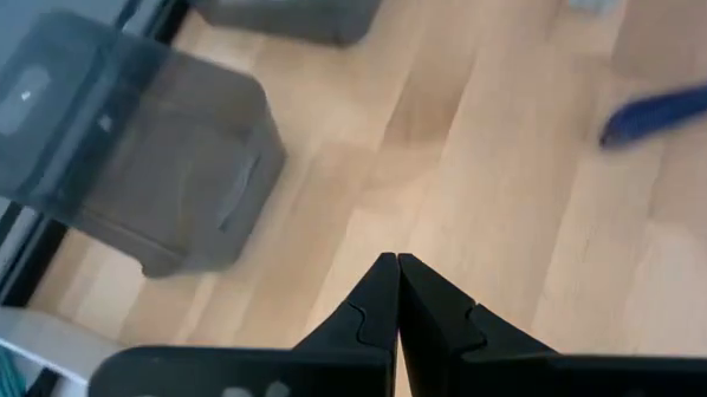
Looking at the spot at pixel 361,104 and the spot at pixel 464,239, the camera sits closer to the spot at pixel 464,239.
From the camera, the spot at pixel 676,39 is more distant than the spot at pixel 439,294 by 7.9 inches.
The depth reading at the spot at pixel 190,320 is 11.2 inches.
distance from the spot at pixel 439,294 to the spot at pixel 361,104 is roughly 10.2 inches
